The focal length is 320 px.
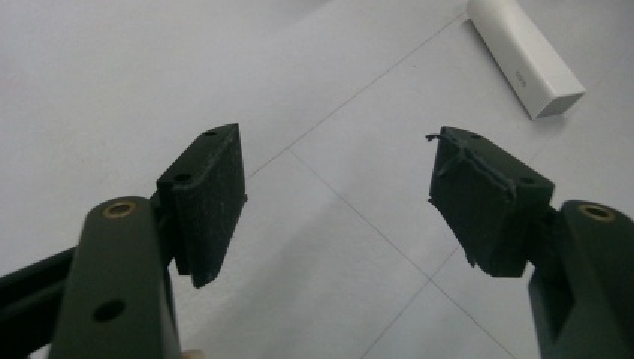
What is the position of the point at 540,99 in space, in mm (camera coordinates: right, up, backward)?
(116, 41, -165)

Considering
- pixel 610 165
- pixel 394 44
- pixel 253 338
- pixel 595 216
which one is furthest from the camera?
pixel 394 44

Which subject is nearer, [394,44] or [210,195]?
[210,195]

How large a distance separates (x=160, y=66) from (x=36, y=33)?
0.310 feet

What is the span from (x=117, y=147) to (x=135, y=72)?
0.06 meters

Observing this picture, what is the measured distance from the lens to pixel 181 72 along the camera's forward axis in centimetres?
19.6

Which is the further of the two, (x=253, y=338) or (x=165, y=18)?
(x=165, y=18)

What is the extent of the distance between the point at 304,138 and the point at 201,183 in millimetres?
101

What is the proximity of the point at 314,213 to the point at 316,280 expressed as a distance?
31mm

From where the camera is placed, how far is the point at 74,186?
15.8cm

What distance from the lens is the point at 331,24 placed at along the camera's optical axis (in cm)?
21.3

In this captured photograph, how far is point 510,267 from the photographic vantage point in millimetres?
82

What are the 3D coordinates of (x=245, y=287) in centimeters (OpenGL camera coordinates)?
(-2.9, -4.6, -13.5)

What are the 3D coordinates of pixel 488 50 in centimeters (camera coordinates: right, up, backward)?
(10.8, 8.0, -20.0)

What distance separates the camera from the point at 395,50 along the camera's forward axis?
201 millimetres

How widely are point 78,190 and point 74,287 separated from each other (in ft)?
0.41

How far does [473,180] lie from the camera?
88 mm

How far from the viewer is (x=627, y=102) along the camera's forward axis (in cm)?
17.7

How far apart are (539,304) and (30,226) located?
0.20 metres

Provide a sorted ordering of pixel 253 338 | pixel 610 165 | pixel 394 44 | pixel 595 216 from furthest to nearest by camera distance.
pixel 394 44, pixel 610 165, pixel 253 338, pixel 595 216

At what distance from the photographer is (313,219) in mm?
150

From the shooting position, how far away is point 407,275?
13.7cm

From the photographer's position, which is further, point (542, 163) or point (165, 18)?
point (165, 18)
